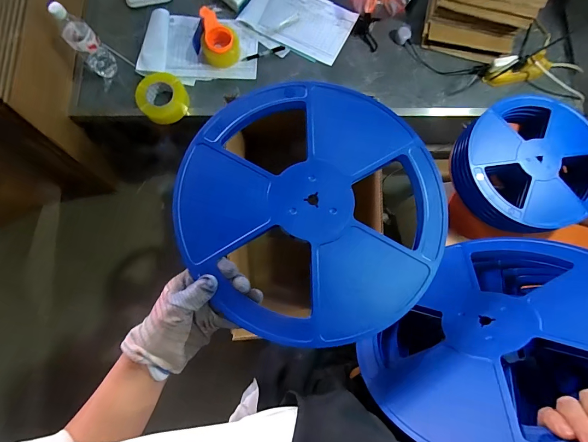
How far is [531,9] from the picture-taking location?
844 millimetres

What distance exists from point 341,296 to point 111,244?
57.14 inches

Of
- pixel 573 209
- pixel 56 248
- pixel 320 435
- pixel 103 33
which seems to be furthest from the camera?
pixel 56 248

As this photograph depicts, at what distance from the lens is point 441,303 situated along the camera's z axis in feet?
1.42

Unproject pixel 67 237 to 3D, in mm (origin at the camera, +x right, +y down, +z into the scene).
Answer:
(-973, 69, 1350)

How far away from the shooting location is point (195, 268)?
0.36 metres

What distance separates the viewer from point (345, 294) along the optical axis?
0.35m

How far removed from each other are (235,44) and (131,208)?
2.773ft

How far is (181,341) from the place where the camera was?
346 mm

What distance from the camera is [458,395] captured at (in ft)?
1.07

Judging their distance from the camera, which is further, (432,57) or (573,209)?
(432,57)

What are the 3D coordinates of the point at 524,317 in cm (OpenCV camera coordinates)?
(26.6, 11.1, 36.2)

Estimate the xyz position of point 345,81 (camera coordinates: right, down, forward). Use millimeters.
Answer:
(156, -425, 961)

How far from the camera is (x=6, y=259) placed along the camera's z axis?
1343 millimetres

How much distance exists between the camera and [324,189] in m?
0.38

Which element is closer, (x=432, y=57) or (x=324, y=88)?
(x=324, y=88)

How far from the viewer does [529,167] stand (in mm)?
724

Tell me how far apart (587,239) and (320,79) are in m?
0.86

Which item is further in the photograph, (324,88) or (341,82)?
(341,82)

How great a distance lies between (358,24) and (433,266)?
0.91m

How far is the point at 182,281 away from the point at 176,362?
0.293ft

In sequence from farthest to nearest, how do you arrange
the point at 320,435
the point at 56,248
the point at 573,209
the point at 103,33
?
the point at 56,248
the point at 103,33
the point at 573,209
the point at 320,435

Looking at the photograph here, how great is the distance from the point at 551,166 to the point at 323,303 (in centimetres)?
71.0
